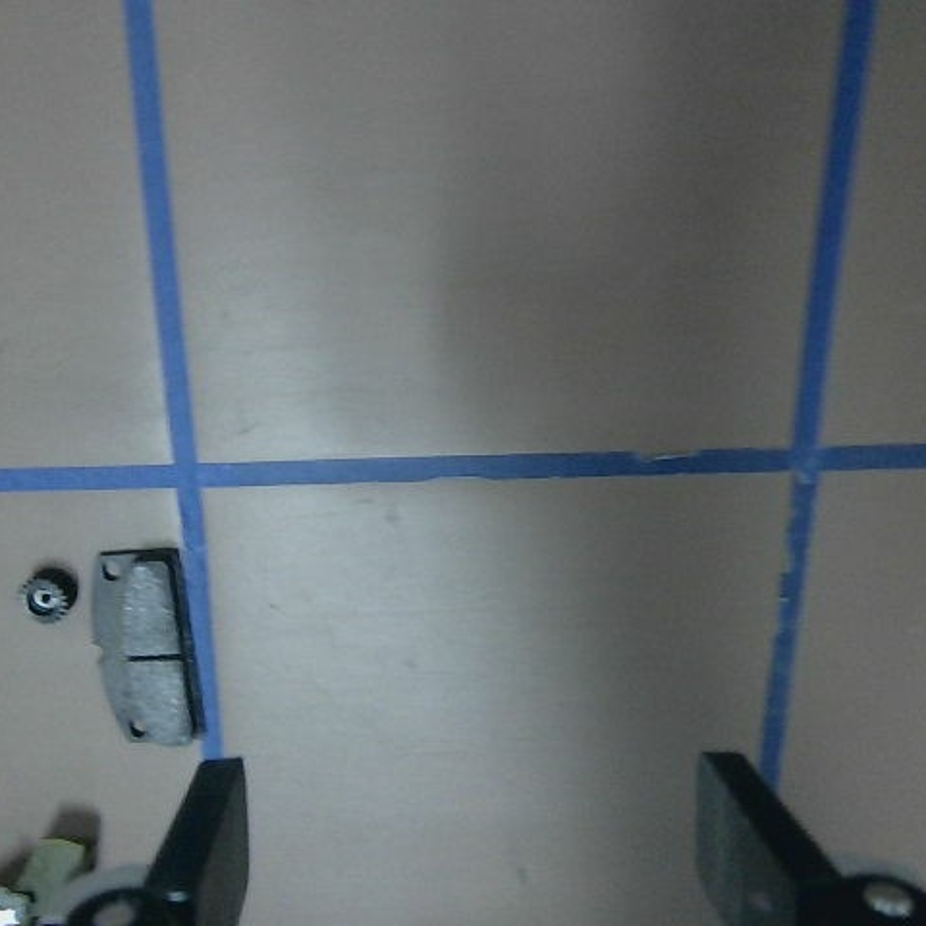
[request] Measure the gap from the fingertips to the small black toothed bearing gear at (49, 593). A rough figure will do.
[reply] The gap is 26 cm.
